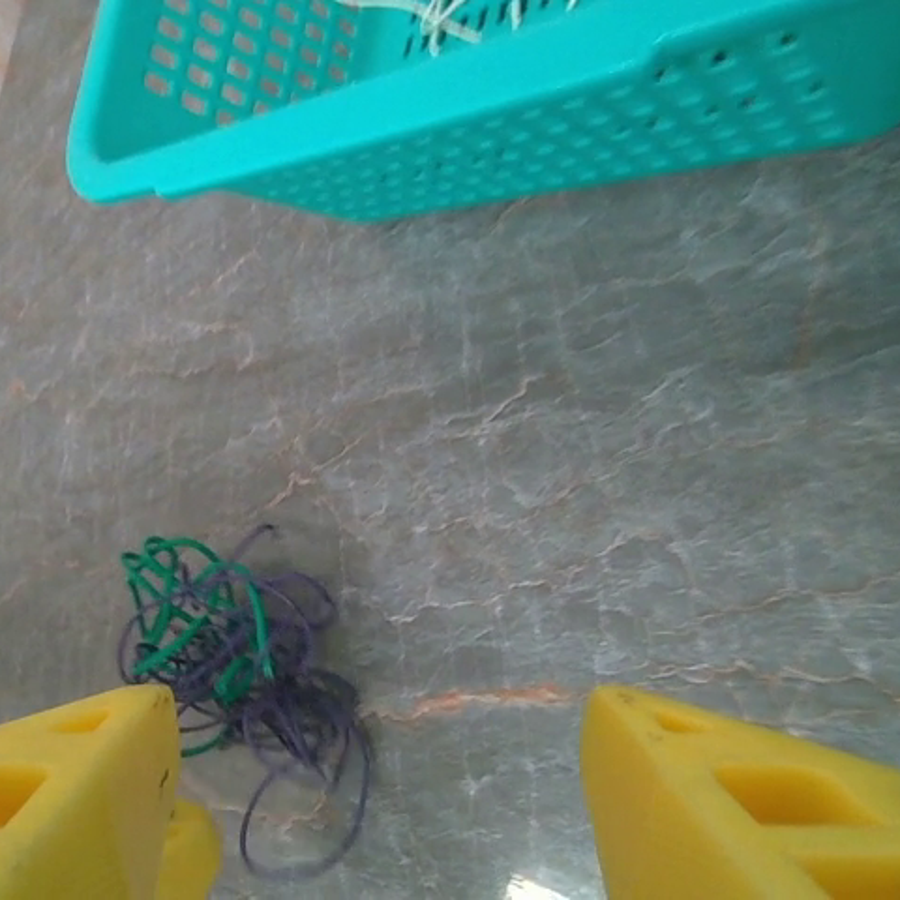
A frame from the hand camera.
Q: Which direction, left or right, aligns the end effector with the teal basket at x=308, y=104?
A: left
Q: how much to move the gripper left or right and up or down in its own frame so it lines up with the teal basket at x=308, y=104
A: 1.6cm to the left, 6.9cm up
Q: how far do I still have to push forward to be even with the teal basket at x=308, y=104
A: 11.4cm
